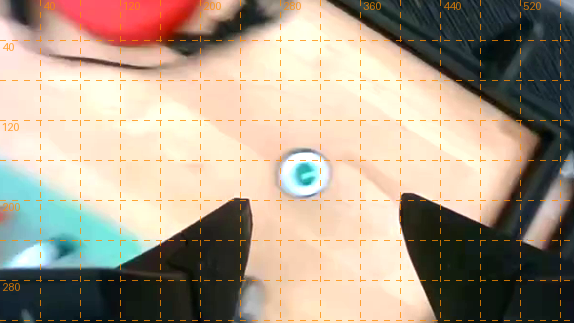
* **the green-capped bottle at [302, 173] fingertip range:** 17 cm
